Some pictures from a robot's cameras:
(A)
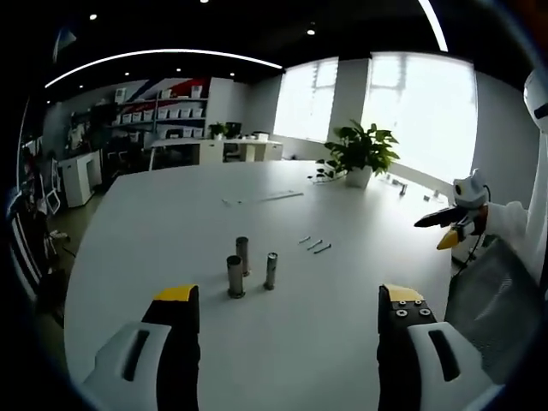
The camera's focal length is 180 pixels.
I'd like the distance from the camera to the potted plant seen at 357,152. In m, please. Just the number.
0.85

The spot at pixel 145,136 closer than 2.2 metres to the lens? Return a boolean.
False

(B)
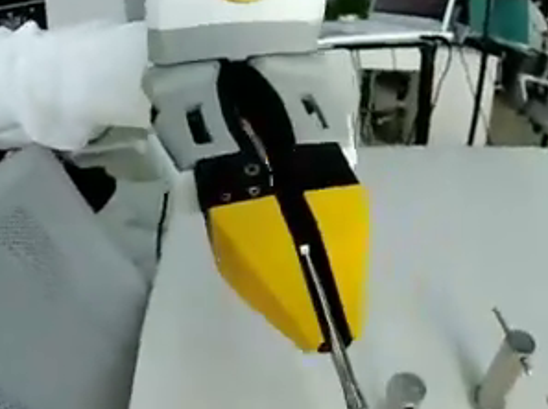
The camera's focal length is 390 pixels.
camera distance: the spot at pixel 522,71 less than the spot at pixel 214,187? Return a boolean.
False

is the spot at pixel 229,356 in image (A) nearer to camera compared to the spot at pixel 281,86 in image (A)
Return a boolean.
True

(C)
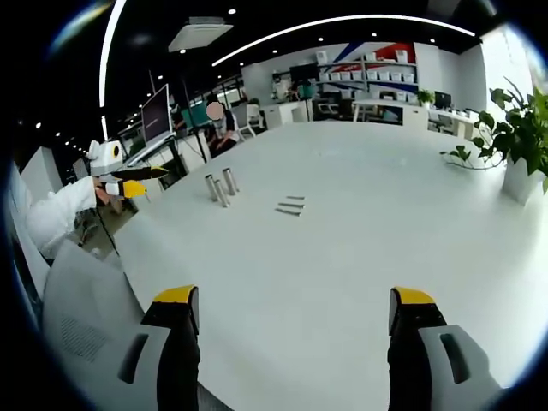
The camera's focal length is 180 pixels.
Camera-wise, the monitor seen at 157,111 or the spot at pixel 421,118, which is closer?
monitor seen at 157,111

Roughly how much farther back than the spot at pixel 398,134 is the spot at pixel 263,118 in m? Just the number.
2.71

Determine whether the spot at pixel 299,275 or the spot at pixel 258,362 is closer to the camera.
spot at pixel 258,362

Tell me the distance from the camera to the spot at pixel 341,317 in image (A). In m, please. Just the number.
0.22

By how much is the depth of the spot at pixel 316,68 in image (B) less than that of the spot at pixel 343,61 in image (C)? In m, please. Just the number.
3.51

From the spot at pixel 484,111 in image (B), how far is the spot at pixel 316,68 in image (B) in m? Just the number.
2.14

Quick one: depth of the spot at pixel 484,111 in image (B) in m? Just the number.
1.92

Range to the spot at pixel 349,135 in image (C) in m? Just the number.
0.69

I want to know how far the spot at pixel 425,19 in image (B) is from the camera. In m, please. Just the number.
0.64

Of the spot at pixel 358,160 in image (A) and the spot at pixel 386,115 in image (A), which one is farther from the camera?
spot at pixel 386,115 in image (A)

